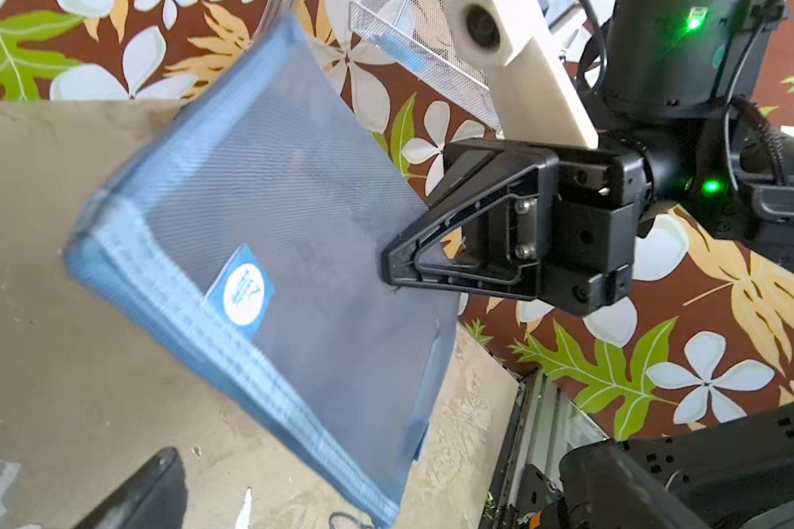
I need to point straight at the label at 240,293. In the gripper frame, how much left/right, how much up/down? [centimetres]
left 4.1 cm, up 2.0 cm

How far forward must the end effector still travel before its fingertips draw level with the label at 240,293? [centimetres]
roughly 3.7 cm

